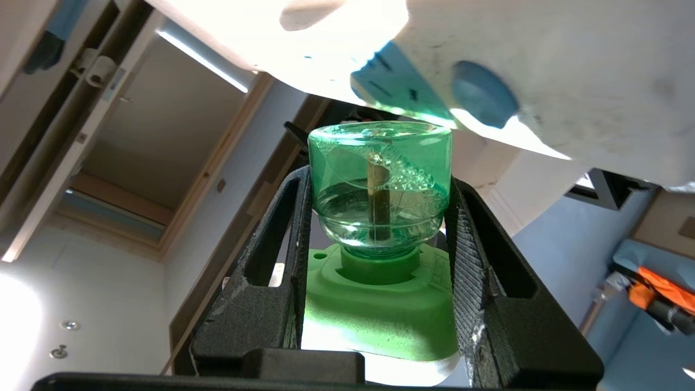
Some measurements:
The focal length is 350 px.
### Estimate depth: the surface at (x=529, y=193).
Its depth is about 36.1 centimetres.

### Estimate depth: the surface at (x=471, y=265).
Its depth is about 9.5 centimetres.

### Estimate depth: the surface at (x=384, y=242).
Its depth is about 11.2 centimetres.

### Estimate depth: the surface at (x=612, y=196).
Its depth is about 47.5 centimetres.

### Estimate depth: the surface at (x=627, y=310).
Its depth is about 157.5 centimetres.

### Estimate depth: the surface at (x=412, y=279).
Its depth is about 12.0 centimetres.

